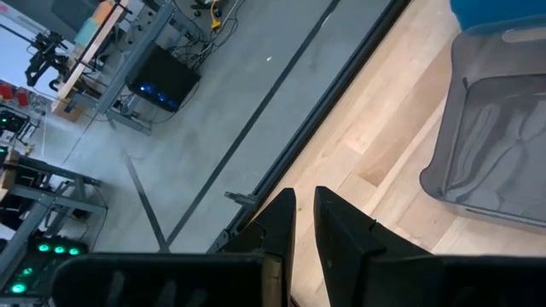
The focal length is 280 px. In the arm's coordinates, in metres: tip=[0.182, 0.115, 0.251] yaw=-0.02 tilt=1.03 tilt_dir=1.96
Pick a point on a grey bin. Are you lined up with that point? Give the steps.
Grey bin: at (484, 174)
Going straight down, the gripper lands at: (422, 282)
Error right in the picture ≈ 0.092 m
Error up in the picture ≈ 0.103 m
Picture right, in the arm's axes = (cos(yaw), sin(yaw)) = (cos(-0.02), sin(-0.02)) = (1.000, -0.020)
Picture up, in the arm's axes = (-sin(yaw), cos(yaw)) = (0.020, 1.000)
Move = error right × picture right + error up × picture up = 0.092 × (1.000, -0.020) + 0.103 × (0.020, 1.000) = (0.094, 0.101) m
New position = tip + move = (0.182, 0.115) + (0.094, 0.101) = (0.276, 0.216) m
Length of the move = √(0.094² + 0.101²) = 0.138 m
Lined up (within 0.02 m)? 0.138 ≥ 0.02, so no
